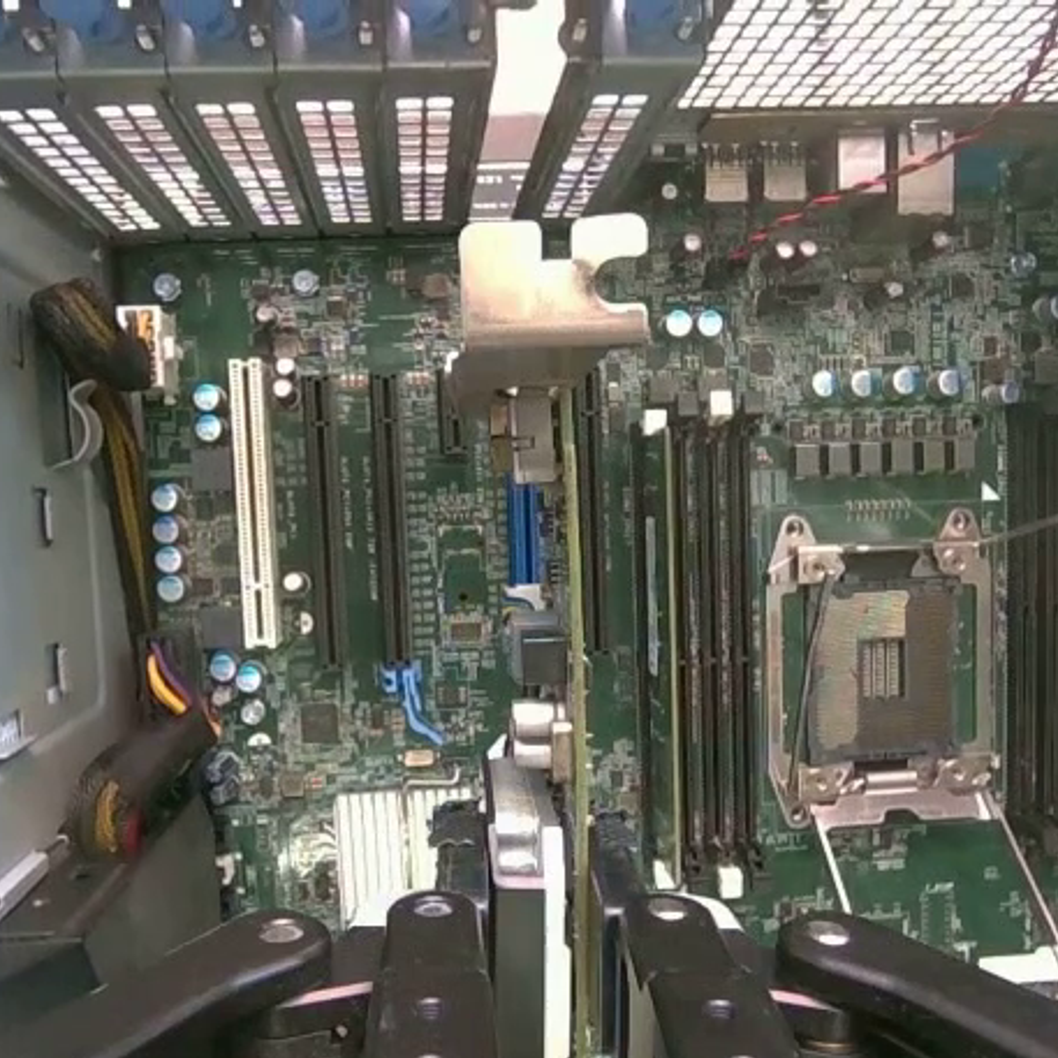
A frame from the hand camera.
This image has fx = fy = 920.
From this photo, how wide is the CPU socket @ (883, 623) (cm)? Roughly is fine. 8 centimeters
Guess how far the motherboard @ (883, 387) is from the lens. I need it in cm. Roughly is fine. 29 centimeters
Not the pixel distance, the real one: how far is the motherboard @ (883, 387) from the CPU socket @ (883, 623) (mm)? 76 millimeters
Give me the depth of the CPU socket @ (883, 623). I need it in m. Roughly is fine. 0.29 meters
